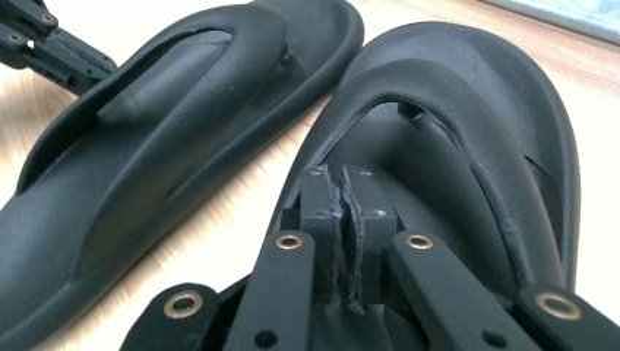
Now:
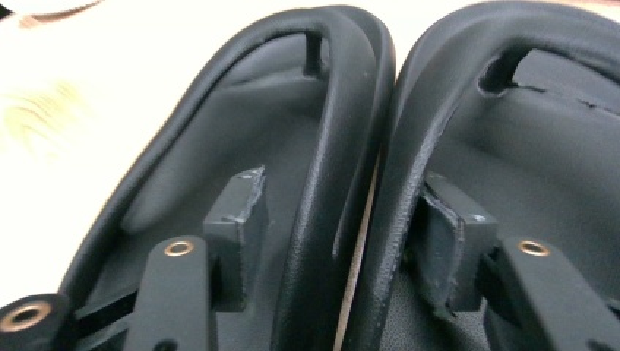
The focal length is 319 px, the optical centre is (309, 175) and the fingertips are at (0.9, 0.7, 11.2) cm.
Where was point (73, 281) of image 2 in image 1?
[53, 243]
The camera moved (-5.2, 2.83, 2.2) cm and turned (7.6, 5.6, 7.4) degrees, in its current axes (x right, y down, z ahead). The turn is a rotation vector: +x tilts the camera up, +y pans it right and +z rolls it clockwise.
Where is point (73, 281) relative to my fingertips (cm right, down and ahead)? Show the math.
In image 1: (53, 243)
Lens distortion: small
With the camera's turn undone = (53, 243) rotated by (-7.6, -5.6, -7.4) degrees = (-2, 337)
Parallax in x = -2 - 73 = -75 px
Pixels from centre = -2 - 309 = -311 px
Depth = (focal length * move right - pixels from centre * move ahead) / parallax = (319 * (-5.2) - (-311) * 2.2) / (-75) = (-1658.8 - (-684.2)) / (-75) = -974.6 / (-75) = 13.0 cm
Right of the camera = (x - centre x) * depth / focal length = (73 - 309) * 13.0 / 319 = -9.6 cm
Down from the camera = (y - centre y) * depth / focal length = (281 - 175) * 13.0 / 319 = 4.3 cm
Offset = (right, down, depth) - fingertips = (-9.6, 4.3, 13.0) - (0.9, 0.7, 11.2) = (-10.5, 3.6, 1.8) cm
Would closing now pinch that exact spot? no
